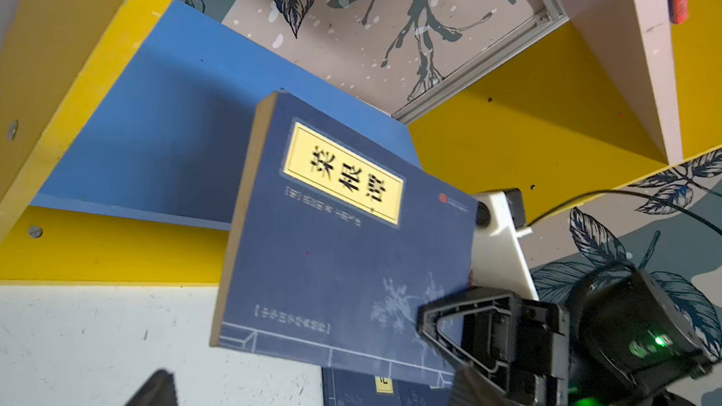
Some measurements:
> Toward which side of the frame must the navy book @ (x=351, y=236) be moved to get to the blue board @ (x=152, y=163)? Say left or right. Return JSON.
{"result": "left"}
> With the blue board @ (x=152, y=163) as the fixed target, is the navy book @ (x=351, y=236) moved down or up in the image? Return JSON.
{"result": "up"}
